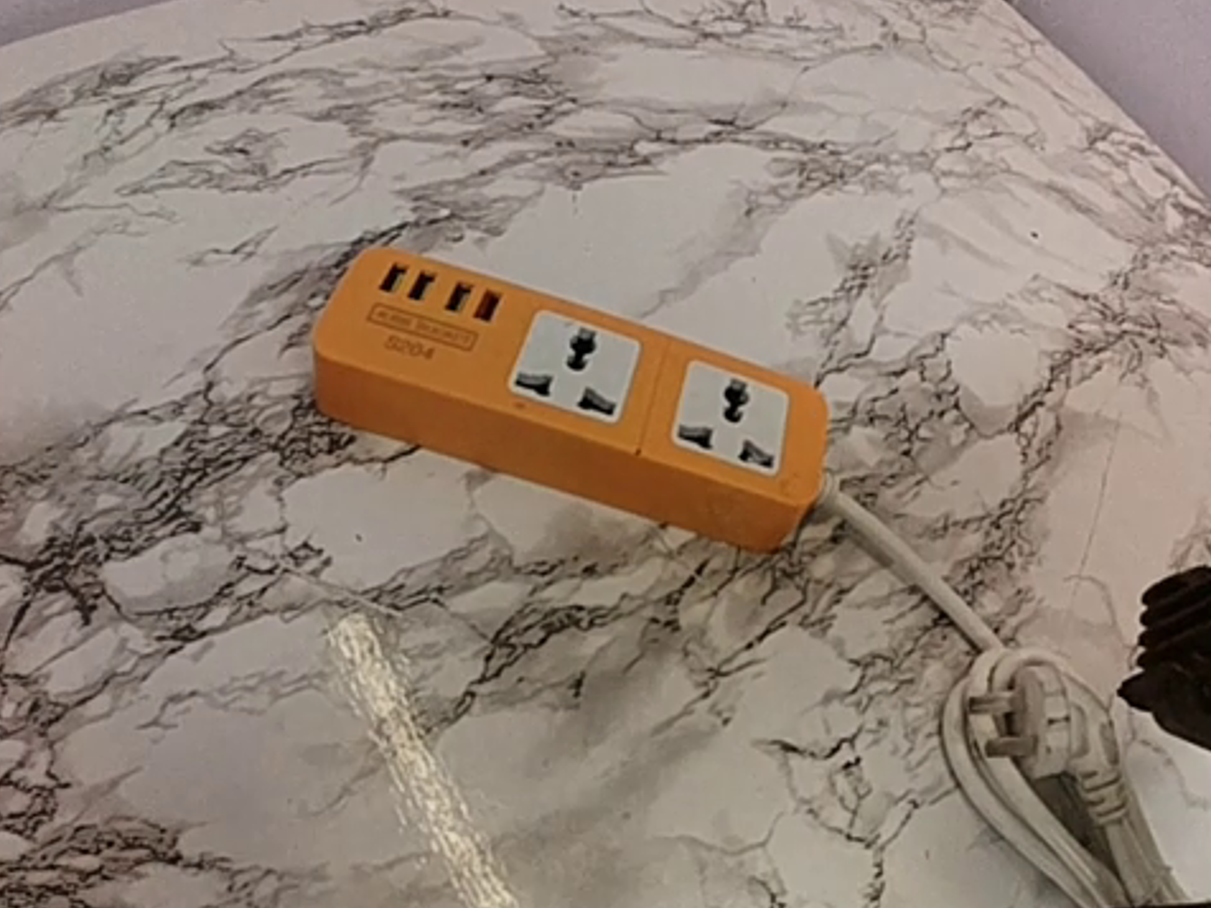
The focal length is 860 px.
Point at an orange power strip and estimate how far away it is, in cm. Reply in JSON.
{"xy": [525, 382], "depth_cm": 23.9}
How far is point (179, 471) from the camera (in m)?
0.221
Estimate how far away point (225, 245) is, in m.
0.262
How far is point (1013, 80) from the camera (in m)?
0.546
